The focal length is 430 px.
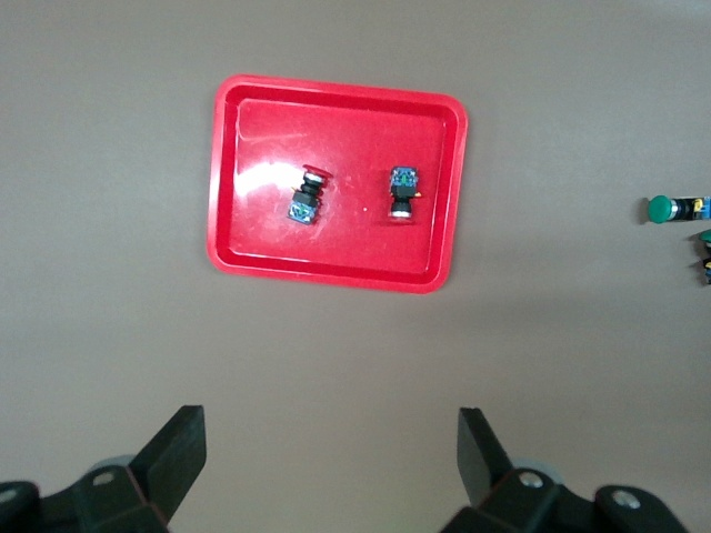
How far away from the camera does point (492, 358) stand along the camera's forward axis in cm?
63.6

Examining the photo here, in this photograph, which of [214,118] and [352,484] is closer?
[214,118]

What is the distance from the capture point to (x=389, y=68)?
581 mm

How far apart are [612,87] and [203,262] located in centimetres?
61.9

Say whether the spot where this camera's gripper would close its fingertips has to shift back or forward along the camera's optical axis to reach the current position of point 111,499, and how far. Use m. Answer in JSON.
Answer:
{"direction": "back", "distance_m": 0.067}

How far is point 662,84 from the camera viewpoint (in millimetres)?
581

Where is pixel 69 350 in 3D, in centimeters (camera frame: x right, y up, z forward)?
(-43.4, -11.9, 64.0)

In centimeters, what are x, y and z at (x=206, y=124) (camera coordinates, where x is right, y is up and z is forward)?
(-21.2, 20.3, 59.3)

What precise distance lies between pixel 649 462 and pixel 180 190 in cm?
81.2

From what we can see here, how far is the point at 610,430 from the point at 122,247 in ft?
2.547

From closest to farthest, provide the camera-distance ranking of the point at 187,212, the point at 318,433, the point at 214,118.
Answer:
the point at 214,118 < the point at 187,212 < the point at 318,433

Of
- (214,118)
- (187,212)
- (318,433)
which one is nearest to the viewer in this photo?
(214,118)

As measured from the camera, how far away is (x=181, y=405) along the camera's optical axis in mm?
651

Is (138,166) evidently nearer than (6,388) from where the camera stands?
Yes

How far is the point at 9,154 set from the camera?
1.971ft

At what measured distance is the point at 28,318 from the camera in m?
0.633

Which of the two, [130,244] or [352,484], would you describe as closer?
[130,244]

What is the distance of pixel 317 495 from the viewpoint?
670 millimetres

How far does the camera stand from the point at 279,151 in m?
0.597

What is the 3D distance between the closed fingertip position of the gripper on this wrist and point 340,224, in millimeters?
464

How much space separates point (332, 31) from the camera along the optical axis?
575 mm

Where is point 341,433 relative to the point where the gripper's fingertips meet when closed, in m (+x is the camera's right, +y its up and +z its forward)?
(-0.016, -0.185, 0.491)

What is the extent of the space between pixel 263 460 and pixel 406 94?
1.872ft

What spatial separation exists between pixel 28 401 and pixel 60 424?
59 millimetres

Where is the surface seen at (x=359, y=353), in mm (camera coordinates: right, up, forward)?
(1, -122, 637)

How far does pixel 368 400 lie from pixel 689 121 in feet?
1.963

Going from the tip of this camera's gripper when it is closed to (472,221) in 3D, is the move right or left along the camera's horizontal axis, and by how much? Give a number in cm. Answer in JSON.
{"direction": "right", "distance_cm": 17.1}
